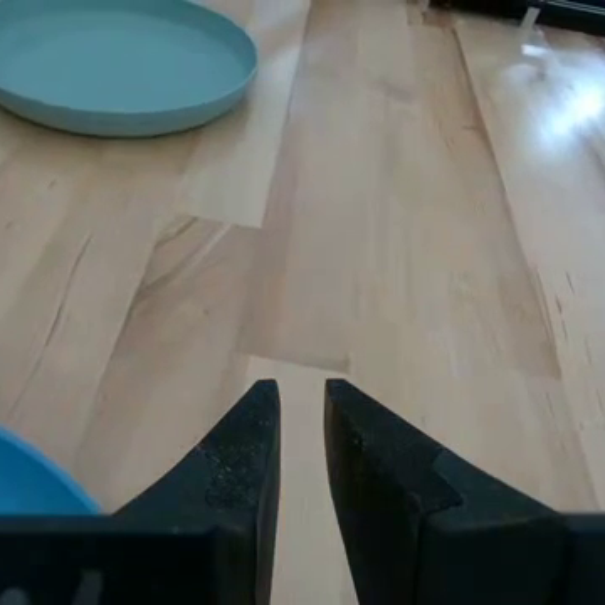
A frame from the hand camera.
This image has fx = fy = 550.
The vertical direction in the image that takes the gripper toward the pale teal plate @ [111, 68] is up.
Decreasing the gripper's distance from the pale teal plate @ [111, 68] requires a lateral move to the left.
